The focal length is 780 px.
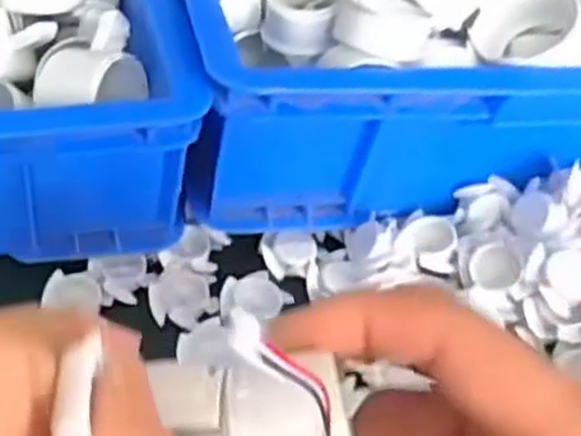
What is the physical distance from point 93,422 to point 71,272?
312mm

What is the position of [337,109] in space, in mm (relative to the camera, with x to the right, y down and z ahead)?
(22, -60, 435)

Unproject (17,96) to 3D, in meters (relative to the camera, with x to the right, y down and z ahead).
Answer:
(-0.161, -0.071, 0.432)

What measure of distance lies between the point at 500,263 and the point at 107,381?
0.355 meters

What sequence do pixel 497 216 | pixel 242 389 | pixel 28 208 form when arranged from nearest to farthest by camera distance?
pixel 242 389, pixel 28 208, pixel 497 216

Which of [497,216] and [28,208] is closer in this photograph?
[28,208]

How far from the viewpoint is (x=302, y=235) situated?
49.7cm

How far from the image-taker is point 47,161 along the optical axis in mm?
407

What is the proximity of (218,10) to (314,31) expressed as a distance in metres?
0.057

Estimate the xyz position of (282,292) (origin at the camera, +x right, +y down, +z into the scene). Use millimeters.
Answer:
(-8, 43, 472)

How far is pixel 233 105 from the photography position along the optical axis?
409mm

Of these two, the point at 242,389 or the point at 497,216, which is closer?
the point at 242,389

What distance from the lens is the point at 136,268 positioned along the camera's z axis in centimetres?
46.3

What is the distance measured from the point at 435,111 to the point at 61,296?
23.3 cm

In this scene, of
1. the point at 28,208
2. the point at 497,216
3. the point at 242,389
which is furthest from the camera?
the point at 497,216

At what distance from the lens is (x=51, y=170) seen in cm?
41.4

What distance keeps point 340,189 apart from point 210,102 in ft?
0.375

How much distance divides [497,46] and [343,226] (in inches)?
5.40

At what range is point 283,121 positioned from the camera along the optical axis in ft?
1.411

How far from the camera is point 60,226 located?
444 millimetres

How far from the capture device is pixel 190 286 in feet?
1.512

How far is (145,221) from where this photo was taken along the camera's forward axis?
0.462m
